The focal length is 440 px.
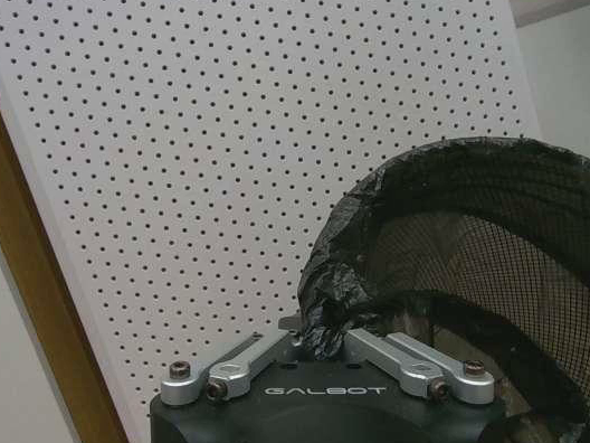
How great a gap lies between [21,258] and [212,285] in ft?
0.76

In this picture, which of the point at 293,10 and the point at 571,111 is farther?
the point at 571,111

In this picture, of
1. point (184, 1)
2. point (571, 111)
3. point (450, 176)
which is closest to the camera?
point (450, 176)

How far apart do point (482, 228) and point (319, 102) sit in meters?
0.24

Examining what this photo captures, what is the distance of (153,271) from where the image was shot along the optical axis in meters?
0.44

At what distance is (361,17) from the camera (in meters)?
0.44

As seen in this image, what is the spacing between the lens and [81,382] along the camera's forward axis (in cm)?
52.0

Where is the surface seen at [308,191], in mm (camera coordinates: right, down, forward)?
(14, -30, 453)

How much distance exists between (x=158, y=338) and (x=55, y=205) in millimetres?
168

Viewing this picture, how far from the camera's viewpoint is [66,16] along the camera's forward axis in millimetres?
414

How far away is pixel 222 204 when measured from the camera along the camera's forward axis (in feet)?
1.46

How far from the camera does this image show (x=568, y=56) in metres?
1.01

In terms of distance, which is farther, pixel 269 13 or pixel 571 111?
pixel 571 111

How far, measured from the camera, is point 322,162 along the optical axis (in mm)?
451

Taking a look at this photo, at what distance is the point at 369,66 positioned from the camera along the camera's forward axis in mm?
447

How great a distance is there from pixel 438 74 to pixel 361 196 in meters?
0.30

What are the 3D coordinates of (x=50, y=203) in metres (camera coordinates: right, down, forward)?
(-0.241, -0.018, 0.429)

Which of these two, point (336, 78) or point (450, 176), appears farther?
point (336, 78)

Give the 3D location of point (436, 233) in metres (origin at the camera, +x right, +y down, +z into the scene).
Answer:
(0.085, 0.007, 0.266)

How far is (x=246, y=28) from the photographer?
432 millimetres

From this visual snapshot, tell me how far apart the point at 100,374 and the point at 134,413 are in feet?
0.41

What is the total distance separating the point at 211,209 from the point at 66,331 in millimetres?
254

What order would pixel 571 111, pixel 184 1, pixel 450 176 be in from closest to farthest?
pixel 450 176
pixel 184 1
pixel 571 111
